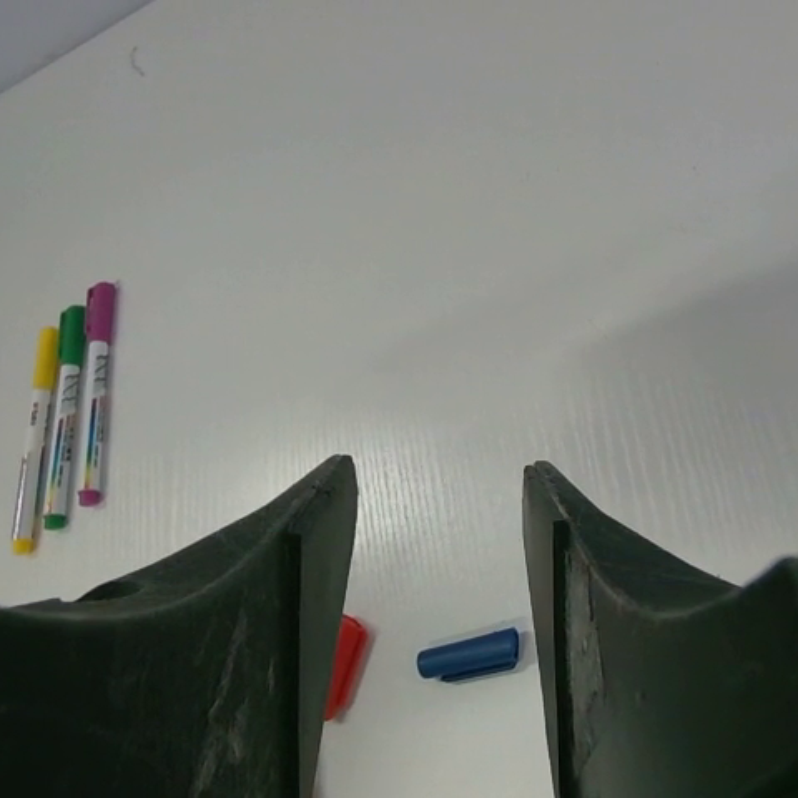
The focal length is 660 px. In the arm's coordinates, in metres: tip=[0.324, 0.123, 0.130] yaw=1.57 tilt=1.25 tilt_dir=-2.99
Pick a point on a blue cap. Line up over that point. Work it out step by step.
Blue cap: pixel (482, 655)
Going straight down, the gripper lands at: (586, 531)
Offset right in the picture ~ -0.040 m
Offset up in the picture ~ -0.045 m
Picture right, in the arm's axes = (cos(yaw), sin(yaw)) = (cos(1.57), sin(1.57)) = (0.001, 1.000)
Picture up, in the arm's axes = (-sin(yaw), cos(yaw)) = (-1.000, 0.001)
Move = offset right * picture right + offset up * picture up = -0.040 * (0.001, 1.000) + (-0.045) * (-1.000, 0.001) = (0.045, -0.040) m
Target = tip + move = (0.324, 0.123) + (0.045, -0.040) = (0.369, 0.083) m
Distance to move = sqrt(0.045**2 + (-0.040)**2) = 0.060 m
Lined up already (within 0.02 m)? 0.060 >= 0.02, so no
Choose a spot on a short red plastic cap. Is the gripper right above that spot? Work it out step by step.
Short red plastic cap: pixel (349, 649)
Going straight down, the gripper lands at: (586, 531)
Offset right in the picture ~ -0.100 m
Offset up in the picture ~ -0.044 m
Picture right, in the arm's axes = (cos(yaw), sin(yaw)) = (cos(1.57), sin(1.57)) = (0.001, 1.000)
Picture up, in the arm's axes = (-sin(yaw), cos(yaw)) = (-1.000, 0.001)
Move = offset right * picture right + offset up * picture up = -0.100 * (0.001, 1.000) + (-0.044) * (-1.000, 0.001) = (0.044, -0.100) m
Target = tip + move = (0.324, 0.123) + (0.044, -0.100) = (0.368, 0.023) m
Distance to move = sqrt(0.044**2 + (-0.100)**2) = 0.109 m
Lined up (within 0.02 m)? 0.109 >= 0.02, so no
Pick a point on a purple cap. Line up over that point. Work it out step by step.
Purple cap: pixel (103, 295)
Going straight down, the gripper lands at: (586, 531)
Offset right in the picture ~ -0.290 m
Offset up in the picture ~ 0.156 m
Picture right, in the arm's axes = (cos(yaw), sin(yaw)) = (cos(1.57), sin(1.57)) = (0.001, 1.000)
Picture up, in the arm's axes = (-sin(yaw), cos(yaw)) = (-1.000, 0.001)
Move = offset right * picture right + offset up * picture up = -0.290 * (0.001, 1.000) + 0.156 * (-1.000, 0.001) = (-0.156, -0.290) m
Target = tip + move = (0.324, 0.123) + (-0.156, -0.290) = (0.168, -0.167) m
Distance to move = sqrt((-0.156)**2 + (-0.290)**2) = 0.329 m
Lined up already (within 0.02 m)? 0.329 >= 0.02, so no
